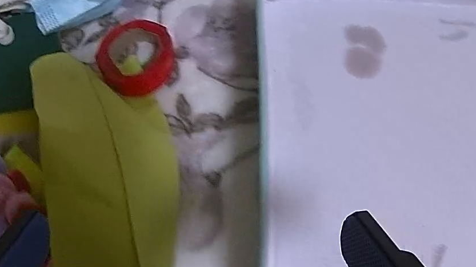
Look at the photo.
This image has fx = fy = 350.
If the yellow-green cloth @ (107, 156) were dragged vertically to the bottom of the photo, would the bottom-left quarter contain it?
yes
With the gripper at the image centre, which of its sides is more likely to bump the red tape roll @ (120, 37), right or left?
left
